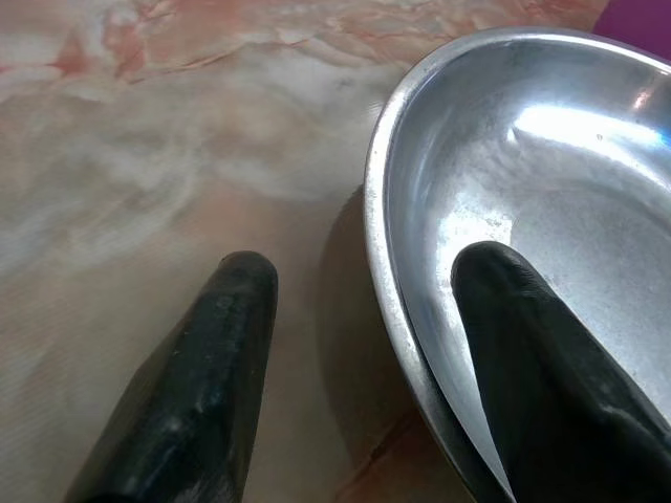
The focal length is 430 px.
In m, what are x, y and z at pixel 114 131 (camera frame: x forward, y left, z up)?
(0.139, 0.075, 0.040)

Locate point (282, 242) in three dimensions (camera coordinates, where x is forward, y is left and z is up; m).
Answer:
(0.131, 0.018, 0.003)

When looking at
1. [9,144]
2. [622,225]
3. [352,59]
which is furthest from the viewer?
[352,59]

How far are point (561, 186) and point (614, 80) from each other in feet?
0.16

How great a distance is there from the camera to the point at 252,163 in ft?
0.47

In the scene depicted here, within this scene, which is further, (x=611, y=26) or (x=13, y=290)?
(x=611, y=26)

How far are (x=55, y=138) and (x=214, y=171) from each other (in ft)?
0.17

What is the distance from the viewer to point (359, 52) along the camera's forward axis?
0.19 m

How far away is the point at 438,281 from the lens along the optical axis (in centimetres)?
12.9

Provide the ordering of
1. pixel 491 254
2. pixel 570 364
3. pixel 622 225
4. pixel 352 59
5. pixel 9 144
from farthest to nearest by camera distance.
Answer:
1. pixel 352 59
2. pixel 622 225
3. pixel 9 144
4. pixel 491 254
5. pixel 570 364

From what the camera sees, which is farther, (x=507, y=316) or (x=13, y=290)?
(x=13, y=290)

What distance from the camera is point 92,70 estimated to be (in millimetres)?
151

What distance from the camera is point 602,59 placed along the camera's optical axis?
0.16 meters

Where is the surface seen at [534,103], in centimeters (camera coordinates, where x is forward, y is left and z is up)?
(15.7, -7.3, 5.6)

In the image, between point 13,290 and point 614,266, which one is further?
point 614,266

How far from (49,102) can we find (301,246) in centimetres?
9.9

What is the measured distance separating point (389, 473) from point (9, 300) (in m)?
0.10

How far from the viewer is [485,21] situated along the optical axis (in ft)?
0.76

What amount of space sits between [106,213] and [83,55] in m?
0.07

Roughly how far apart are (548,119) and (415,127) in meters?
0.07

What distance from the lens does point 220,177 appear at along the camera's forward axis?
0.454 feet

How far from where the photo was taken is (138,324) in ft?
0.36

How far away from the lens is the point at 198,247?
124mm
